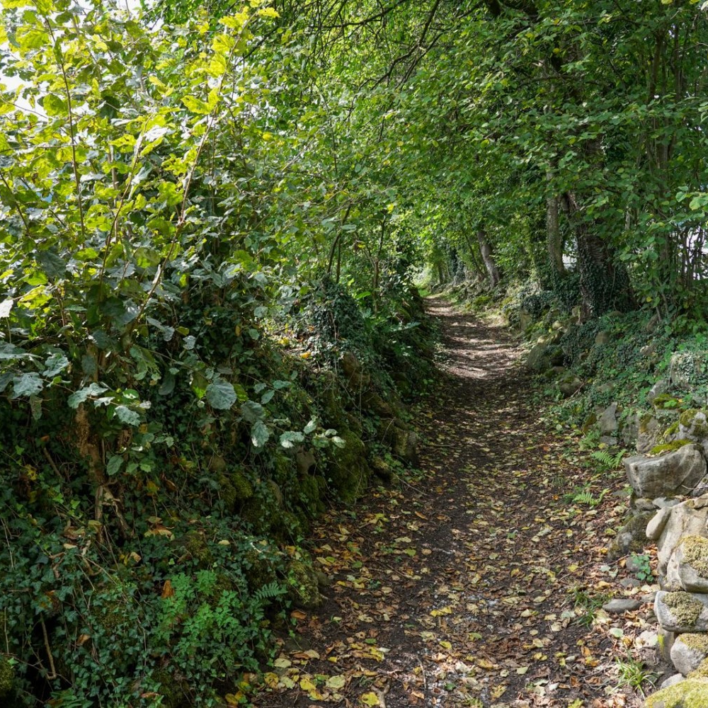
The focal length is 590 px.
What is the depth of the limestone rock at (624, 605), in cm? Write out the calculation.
Opposite edges: (602, 605), (640, 605)
Real size ~ 28.7 cm
Size in pixels = 640 - 602 = 38 px
Distance from the camera = focal length * real size / size in pixels = 590 * 28.7 / 38 = 445.6 cm
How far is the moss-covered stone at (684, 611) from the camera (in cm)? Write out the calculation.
Opposite edges: (658, 611), (707, 611)
Real size ~ 33.5 cm
Size in pixels = 707 - 658 = 49 px
Distance from the camera = focal length * real size / size in pixels = 590 * 33.5 / 49 = 403.4 cm
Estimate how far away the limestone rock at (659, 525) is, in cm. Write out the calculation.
Opposite edges: (666, 506), (648, 539)
Real size ~ 30.8 cm
Size in pixels = sqrt((666 - 648)**2 + (539 - 506)**2) = 38 px
Distance from the camera = focal length * real size / size in pixels = 590 * 30.8 / 38 = 478.2 cm
